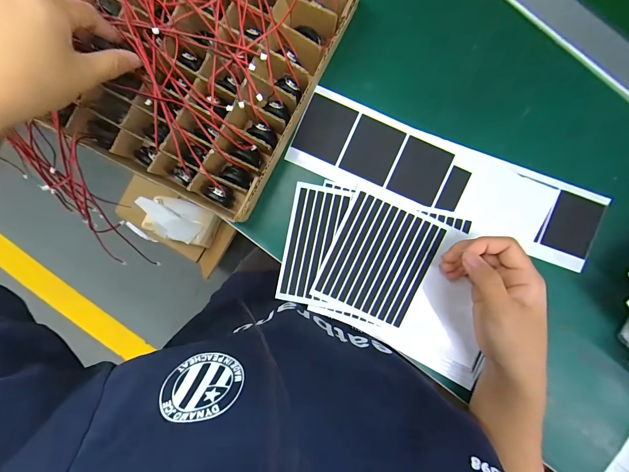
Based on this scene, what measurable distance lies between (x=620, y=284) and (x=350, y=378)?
271 millimetres

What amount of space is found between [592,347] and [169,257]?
34.94 inches

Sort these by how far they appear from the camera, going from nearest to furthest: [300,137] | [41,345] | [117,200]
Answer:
[41,345], [300,137], [117,200]

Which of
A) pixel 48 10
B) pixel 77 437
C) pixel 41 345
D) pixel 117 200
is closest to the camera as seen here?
pixel 77 437

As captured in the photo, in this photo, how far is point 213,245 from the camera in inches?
30.10

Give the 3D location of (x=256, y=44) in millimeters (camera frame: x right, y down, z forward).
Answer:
(-50, -165, 254)

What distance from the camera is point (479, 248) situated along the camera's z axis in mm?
251

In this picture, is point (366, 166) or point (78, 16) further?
point (366, 166)

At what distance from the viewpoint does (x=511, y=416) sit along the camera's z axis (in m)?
0.252

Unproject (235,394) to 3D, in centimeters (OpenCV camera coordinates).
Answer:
(-4.7, 9.3, 17.5)

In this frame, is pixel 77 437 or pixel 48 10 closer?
pixel 77 437

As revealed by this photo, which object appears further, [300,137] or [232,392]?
[300,137]

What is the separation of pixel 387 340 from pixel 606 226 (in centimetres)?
28.0

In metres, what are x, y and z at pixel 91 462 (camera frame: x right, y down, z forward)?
(-0.104, 0.105, 0.138)

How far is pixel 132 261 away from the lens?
0.842 metres

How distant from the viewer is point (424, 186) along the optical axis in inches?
11.91

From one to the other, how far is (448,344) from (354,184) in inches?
9.12

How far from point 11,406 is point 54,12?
237mm

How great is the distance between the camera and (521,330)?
0.223 metres

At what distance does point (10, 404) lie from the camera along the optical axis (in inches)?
6.62

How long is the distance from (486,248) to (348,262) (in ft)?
0.407

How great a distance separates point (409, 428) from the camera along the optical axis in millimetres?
213

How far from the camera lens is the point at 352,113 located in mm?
303
